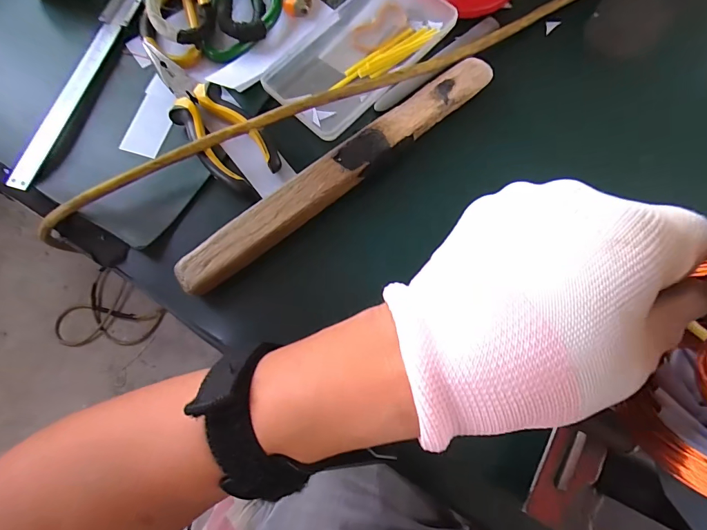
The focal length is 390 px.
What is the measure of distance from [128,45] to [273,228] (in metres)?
0.226

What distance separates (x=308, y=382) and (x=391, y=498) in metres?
0.313

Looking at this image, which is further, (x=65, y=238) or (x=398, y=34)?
(x=398, y=34)

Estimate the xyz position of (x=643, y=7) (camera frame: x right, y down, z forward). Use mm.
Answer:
(252, -224, 339)

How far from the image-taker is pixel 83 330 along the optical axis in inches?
41.67

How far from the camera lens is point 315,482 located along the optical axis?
1.264 ft

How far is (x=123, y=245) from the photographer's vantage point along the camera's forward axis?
0.290 meters

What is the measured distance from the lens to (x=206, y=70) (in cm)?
33.1

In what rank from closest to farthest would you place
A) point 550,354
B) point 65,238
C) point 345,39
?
1. point 550,354
2. point 65,238
3. point 345,39

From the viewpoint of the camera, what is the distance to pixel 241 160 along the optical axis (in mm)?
313

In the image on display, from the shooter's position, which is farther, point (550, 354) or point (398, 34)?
point (398, 34)

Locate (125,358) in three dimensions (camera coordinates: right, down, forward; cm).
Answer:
(-59.7, 24.5, 101.9)

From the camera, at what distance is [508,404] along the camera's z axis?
13.0cm

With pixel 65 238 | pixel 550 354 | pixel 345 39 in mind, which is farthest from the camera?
pixel 345 39

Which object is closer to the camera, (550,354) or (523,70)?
(550,354)

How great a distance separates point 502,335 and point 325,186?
0.597 ft

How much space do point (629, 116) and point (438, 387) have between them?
1.048 feet

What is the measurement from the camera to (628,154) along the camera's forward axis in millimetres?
315

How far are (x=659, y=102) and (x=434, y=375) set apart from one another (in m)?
0.342

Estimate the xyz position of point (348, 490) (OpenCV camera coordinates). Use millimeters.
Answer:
(-5, 219, 378)

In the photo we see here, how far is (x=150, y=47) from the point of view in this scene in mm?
317

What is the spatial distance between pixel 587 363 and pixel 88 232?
0.333m

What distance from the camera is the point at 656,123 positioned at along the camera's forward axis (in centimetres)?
31.9
